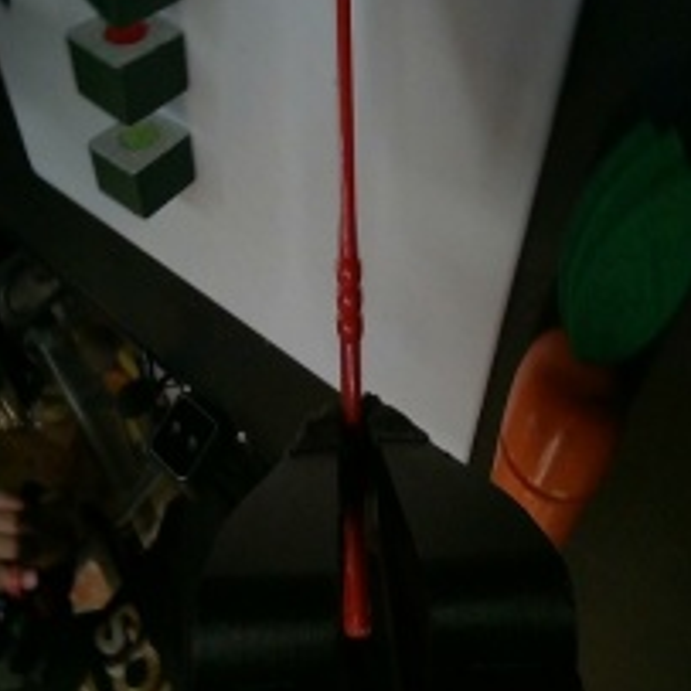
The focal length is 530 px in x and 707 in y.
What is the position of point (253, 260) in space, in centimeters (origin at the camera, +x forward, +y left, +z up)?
(27.6, 4.8, 3.3)

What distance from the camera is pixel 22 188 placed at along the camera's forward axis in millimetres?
416

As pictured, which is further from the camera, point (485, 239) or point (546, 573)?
point (485, 239)

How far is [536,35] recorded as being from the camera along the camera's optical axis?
147 mm

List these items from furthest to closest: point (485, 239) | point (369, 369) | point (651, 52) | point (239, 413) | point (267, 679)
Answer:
point (239, 413), point (369, 369), point (485, 239), point (651, 52), point (267, 679)

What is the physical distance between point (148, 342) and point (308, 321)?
0.205m

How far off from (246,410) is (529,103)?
26.3 cm

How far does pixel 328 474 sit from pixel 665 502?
15.9 cm

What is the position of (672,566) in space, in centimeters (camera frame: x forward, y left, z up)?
(21.4, -13.1, -6.7)

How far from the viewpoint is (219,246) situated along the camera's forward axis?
0.944 ft

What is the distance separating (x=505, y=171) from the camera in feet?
0.563

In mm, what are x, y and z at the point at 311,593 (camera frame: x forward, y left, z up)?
(71, 5, -25)

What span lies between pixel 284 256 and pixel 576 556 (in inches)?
6.81

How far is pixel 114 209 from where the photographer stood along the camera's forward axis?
340mm

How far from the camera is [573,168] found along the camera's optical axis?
15.9cm

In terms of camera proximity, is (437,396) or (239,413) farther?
(239,413)

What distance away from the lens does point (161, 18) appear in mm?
227

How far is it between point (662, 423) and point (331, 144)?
0.140 m

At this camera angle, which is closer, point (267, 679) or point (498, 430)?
point (267, 679)

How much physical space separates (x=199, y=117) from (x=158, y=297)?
0.150 metres

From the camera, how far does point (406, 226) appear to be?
20.6 cm

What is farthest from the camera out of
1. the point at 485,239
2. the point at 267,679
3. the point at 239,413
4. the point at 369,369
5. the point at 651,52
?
the point at 239,413

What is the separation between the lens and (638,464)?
7.81 inches
